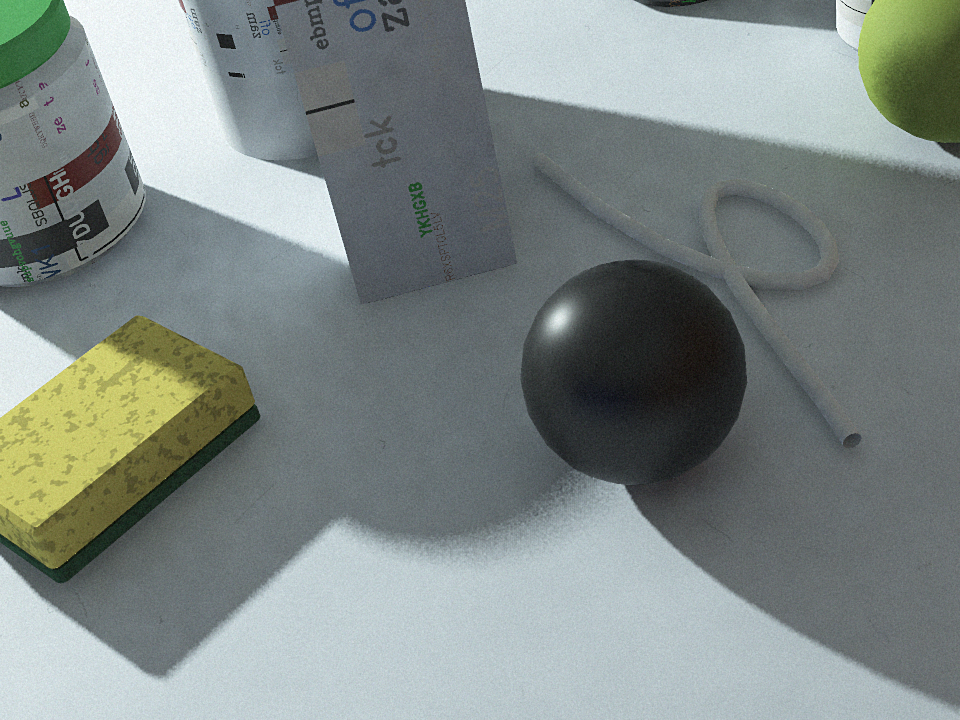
How do the ball at pixel x=633, y=372 and the sponge at pixel x=113, y=442 compare, which is closer to the camera?

The ball

The ball at pixel x=633, y=372 — how wide is it in reality?

Roughly 6.4cm

how far the sponge at pixel x=113, y=442 from the ball at pixel x=633, y=372

Roughly 17.2cm

